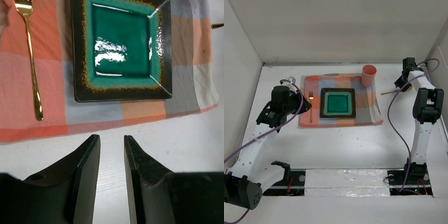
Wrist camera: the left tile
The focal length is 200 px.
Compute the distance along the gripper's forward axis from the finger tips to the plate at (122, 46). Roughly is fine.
25 cm or so.

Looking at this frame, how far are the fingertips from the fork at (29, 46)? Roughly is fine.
About 22 cm straight-line.

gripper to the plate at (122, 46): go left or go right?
Pretty sure it's right.

